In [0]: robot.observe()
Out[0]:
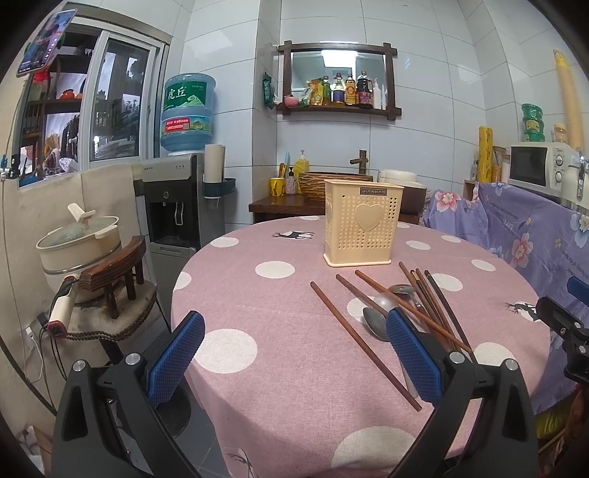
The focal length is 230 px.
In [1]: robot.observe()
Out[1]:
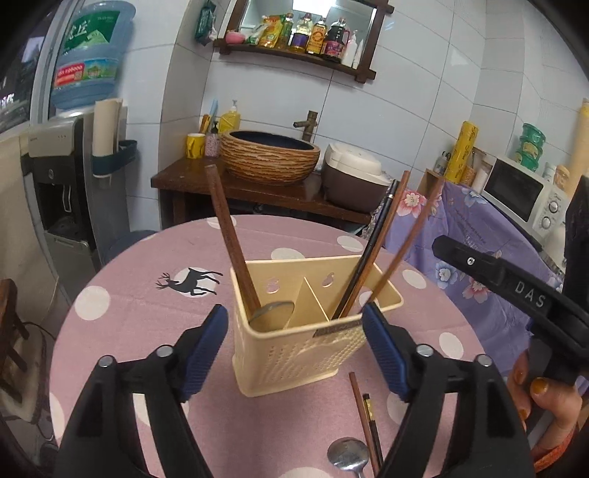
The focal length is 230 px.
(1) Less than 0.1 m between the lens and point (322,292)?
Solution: nope
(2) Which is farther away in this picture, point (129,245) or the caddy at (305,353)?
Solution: point (129,245)
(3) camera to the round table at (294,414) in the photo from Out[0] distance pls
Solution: 0.145 m
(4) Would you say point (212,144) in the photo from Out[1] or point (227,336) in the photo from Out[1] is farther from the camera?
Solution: point (212,144) in the photo from Out[1]
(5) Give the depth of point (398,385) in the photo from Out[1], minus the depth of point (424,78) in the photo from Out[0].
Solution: -0.903 m
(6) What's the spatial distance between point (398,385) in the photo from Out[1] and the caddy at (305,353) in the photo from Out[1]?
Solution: 0.114 m
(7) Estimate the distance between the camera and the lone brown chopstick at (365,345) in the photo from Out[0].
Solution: 0.219 m
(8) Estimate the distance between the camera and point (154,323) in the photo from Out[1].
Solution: 0.254 m
